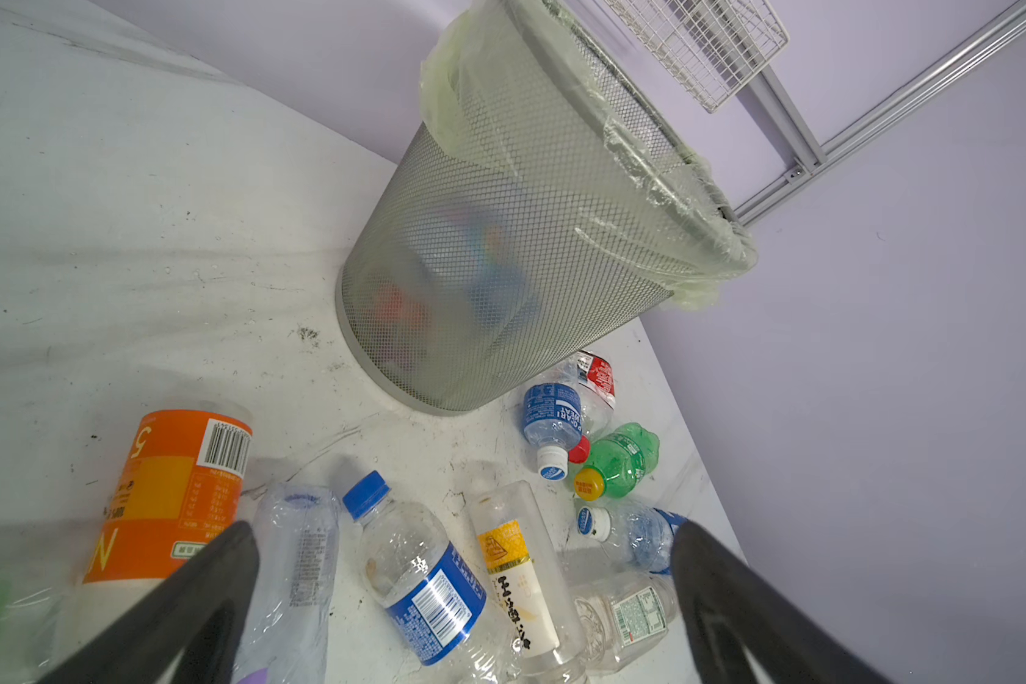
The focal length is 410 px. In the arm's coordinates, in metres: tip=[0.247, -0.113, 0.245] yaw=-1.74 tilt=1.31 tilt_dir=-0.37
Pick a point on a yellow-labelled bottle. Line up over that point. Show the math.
Yellow-labelled bottle: at (509, 560)
Spot straight below the gripper: (213, 660)
Error right in the image ~ 0.184 m
Error up in the image ~ 0.067 m
Image right, in the arm's axes = (cos(yaw), sin(yaw)) = (cos(-1.74), sin(-1.74)) = (-0.168, -0.986)
Image up, in the arm's axes = (-sin(yaw), cos(yaw)) = (0.986, -0.168)
Move = error right * image right + error up * image up = 0.184 * (-0.168, -0.986) + 0.067 * (0.986, -0.168) = (0.035, -0.193) m
Goal = tip + move = (0.247, -0.113) + (0.035, -0.193) = (0.282, -0.306) m
Distance to move = sqrt(0.035**2 + (-0.193)**2) = 0.196 m
Lined up before moving (within 0.02 m)? 0.196 >= 0.02, so no
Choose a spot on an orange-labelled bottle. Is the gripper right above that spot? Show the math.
Orange-labelled bottle: at (171, 497)
Spot straight below the gripper: (213, 660)
Error right in the image ~ -0.055 m
Error up in the image ~ 0.051 m
Image right, in the arm's axes = (cos(yaw), sin(yaw)) = (cos(-1.74), sin(-1.74)) = (-0.168, -0.986)
Image up, in the arm's axes = (-sin(yaw), cos(yaw)) = (0.986, -0.168)
Move = error right * image right + error up * image up = -0.055 * (-0.168, -0.986) + 0.051 * (0.986, -0.168) = (0.060, 0.046) m
Goal = tip + move = (0.247, -0.113) + (0.060, 0.046) = (0.307, -0.067) m
Distance to move = sqrt(0.060**2 + 0.046**2) = 0.076 m
Lined up (within 0.02 m)? 0.076 >= 0.02, so no
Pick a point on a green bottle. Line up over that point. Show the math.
Green bottle: at (621, 459)
Spot straight below the gripper: (213, 660)
Error right in the image ~ 0.350 m
Error up in the image ~ 0.189 m
Image right, in the arm's axes = (cos(yaw), sin(yaw)) = (cos(-1.74), sin(-1.74)) = (-0.168, -0.986)
Image up, in the arm's axes = (-sin(yaw), cos(yaw)) = (0.986, -0.168)
Move = error right * image right + error up * image up = 0.350 * (-0.168, -0.986) + 0.189 * (0.986, -0.168) = (0.128, -0.377) m
Goal = tip + move = (0.247, -0.113) + (0.128, -0.377) = (0.375, -0.490) m
Distance to move = sqrt(0.128**2 + (-0.377)**2) = 0.398 m
Lined up before moving (within 0.02 m)? 0.398 >= 0.02, so no
